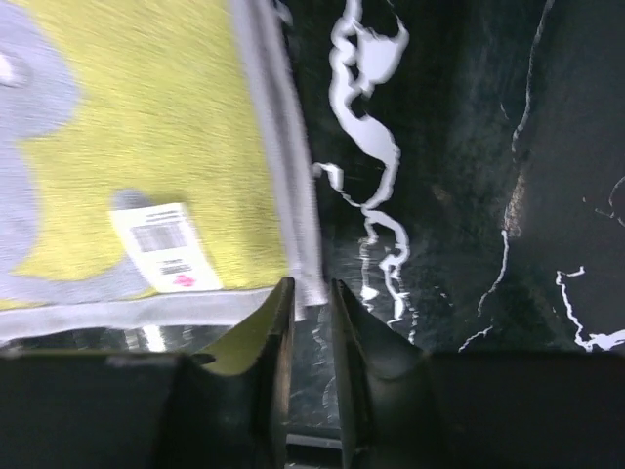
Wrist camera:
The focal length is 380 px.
> From the spot at pixel (x=154, y=29), how far is the spot at pixel (x=580, y=277) in cm? Leave out the unit.
19
> Is the spot at pixel (x=199, y=200) nearer the camera than the spot at pixel (x=563, y=95) is? Reply YES or NO.
NO.
> quick q: the spot at pixel (x=139, y=292) under 40 cm from the cam? Reply YES or NO.
YES.
> Camera distance of the spot at pixel (x=154, y=29) in cm? Leave out the unit.
13
> What's the camera's distance to the spot at pixel (x=228, y=207) in cm? Leave out the unit.
16
> Camera-to-spot at pixel (x=580, y=277) range in cm? Leave out the unit.
16
> From the viewpoint of this shot, is the spot at pixel (x=526, y=407) under 5 cm away? Reply YES or NO.
YES.
